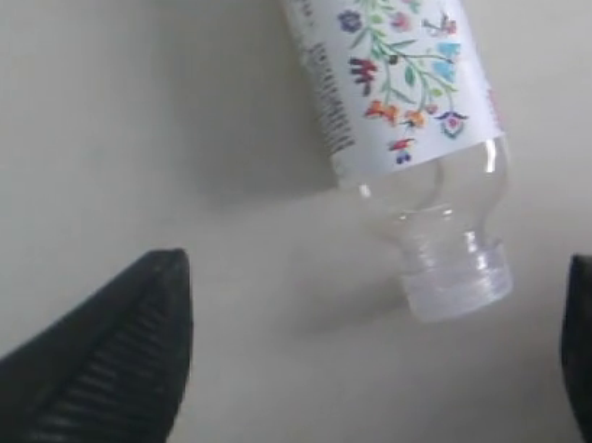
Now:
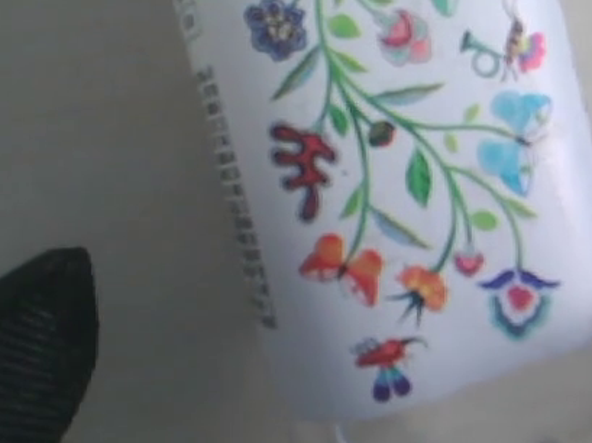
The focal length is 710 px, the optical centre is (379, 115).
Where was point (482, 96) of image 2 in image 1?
[432, 44]
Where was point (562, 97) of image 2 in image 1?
[465, 45]
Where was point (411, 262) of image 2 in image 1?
[408, 109]
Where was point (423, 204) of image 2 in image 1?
[411, 86]
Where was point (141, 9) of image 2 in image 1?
[265, 33]
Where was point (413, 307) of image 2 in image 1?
[409, 126]
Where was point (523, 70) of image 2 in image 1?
[448, 34]
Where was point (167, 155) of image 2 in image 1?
[282, 104]
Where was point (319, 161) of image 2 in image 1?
[369, 71]
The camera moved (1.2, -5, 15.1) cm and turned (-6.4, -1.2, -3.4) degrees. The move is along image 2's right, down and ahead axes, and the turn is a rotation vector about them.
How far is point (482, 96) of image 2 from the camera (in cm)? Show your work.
Same point in image 1: (432, 44)
Lens distortion: small
Corrected for the turn = (432, 44) rotated by (6.4, 1.2, 3.4) degrees = (455, -34)
Parallax in y = -34 − 96 = -130 px
Pixels from centre = -34 − 115 = -149 px
Depth = (focal length × move down − pixels from centre × move ahead) ÷ parallax = (710 × (-5) − (-149) × 15.1) ÷ (-130) = (-3550 − (-2249.9)) ÷ (-130) = -1300.1 ÷ (-130) = 10.0 cm
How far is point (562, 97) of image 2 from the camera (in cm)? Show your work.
Same point in image 1: (465, 45)
Lens distortion: small
Corrected for the turn = (465, 45) rotated by (6.4, 1.2, 3.4) degrees = (488, -31)
Parallax in y = -31 − 97 = -128 px
Pixels from centre = -31 − 115 = -146 px
Depth = (focal length × move down − pixels from centre × move ahead) ÷ parallax = (710 × (-5) − (-146) × 15.1) ÷ (-128) = (-3550 − (-2204.6)) ÷ (-128) = -1345.4 ÷ (-128) = 10.5 cm
